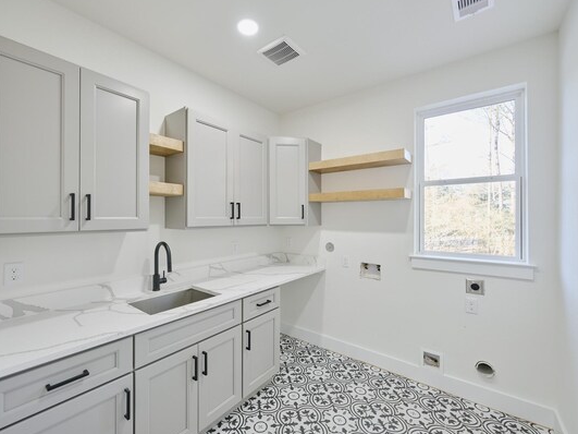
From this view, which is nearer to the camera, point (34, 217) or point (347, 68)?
point (34, 217)

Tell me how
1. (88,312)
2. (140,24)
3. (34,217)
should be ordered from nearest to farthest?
(34,217), (88,312), (140,24)

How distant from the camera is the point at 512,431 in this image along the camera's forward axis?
194 centimetres

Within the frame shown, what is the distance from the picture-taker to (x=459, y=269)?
7.49ft

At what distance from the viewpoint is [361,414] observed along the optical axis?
6.61 feet

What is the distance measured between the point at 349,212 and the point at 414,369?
1.52 m

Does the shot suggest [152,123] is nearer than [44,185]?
No

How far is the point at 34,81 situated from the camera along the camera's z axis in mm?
1286

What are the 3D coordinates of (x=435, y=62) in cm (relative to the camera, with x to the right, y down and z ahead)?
(120, -127, 234)

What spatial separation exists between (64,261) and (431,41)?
9.54 feet

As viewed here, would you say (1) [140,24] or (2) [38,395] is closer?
(2) [38,395]

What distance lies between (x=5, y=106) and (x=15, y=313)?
107 centimetres

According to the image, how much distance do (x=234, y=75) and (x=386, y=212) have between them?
6.21 feet

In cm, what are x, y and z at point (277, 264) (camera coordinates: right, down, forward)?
(-15, 56, 322)

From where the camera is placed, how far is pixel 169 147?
194cm

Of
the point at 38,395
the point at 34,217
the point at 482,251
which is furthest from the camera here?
the point at 482,251

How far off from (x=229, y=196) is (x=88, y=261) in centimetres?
110

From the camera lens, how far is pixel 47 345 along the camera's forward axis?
3.68 feet

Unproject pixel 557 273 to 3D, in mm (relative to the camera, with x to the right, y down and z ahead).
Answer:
(1798, 377, 1949)

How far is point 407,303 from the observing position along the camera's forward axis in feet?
8.29

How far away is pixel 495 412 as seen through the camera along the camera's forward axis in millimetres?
2115

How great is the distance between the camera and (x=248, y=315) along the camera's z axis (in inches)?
80.2

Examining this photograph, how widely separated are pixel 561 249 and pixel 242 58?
2.64m
